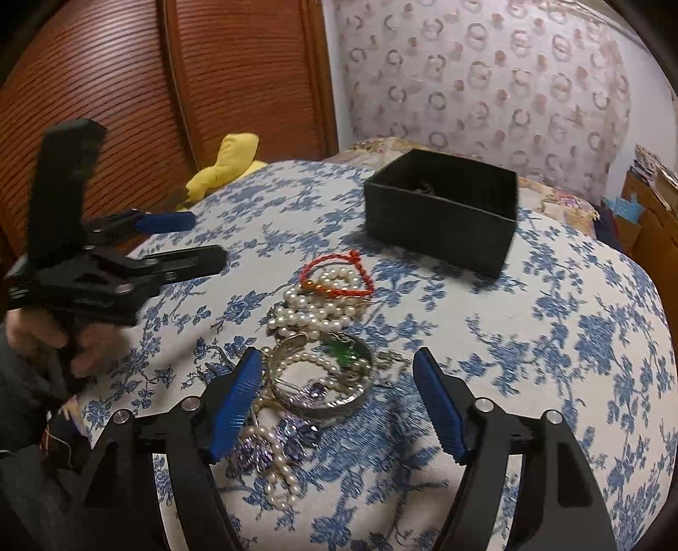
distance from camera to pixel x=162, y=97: 53 cm
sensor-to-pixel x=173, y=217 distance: 20 cm
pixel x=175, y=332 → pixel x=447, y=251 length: 24 cm
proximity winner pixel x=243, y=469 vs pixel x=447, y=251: pixel x=243, y=469
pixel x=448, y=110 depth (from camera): 150 cm
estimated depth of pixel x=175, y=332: 19 cm
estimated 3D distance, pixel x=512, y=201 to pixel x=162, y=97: 96 cm
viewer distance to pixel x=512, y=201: 21 cm
